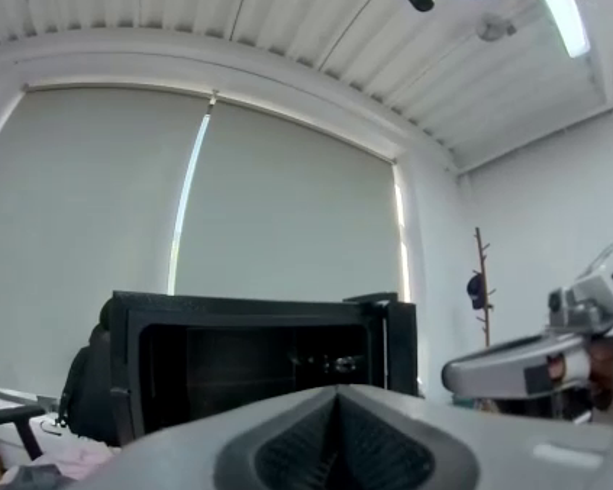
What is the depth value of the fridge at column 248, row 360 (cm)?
About 49.8 centimetres from the camera.
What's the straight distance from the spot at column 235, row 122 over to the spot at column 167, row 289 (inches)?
I'd say 47.5 inches.
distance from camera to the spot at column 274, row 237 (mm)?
About 1381 millimetres.
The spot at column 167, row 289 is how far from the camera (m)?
Looks like 1.052 metres.
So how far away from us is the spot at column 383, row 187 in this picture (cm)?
It's about 194.4 centimetres away.
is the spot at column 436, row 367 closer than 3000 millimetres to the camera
yes
